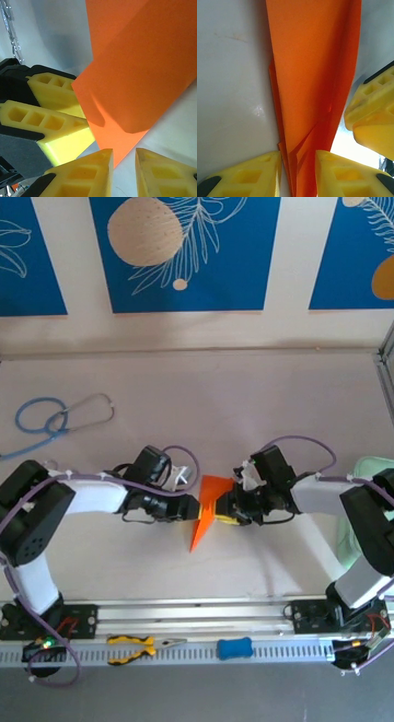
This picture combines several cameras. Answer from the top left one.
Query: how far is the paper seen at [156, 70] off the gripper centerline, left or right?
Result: 0.014 m to the right.
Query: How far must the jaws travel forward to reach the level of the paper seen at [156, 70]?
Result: 0.005 m.
